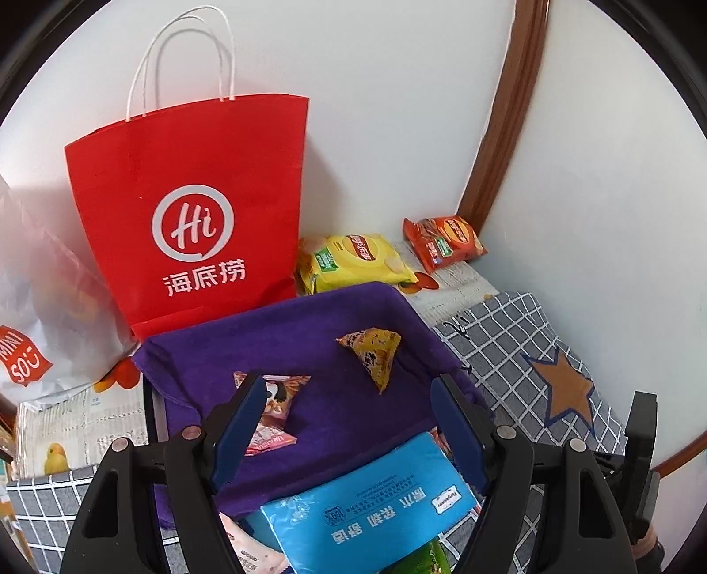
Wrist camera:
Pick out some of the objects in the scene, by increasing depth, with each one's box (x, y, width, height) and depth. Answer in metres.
1. blue tissue package: [261, 433, 216, 141]; 0.152 m
2. red chip bag: [234, 371, 76, 85]; 0.206 m
3. red paper bag: [65, 94, 243, 246]; 0.212 m
4. purple cloth-lined box: [133, 283, 351, 236]; 0.262 m
5. yellow chip bag: [336, 328, 66, 66]; 0.287 m
6. yellow chip bag: [298, 234, 120, 60]; 0.381 m
7. red chip bag: [403, 216, 84, 57]; 0.495 m

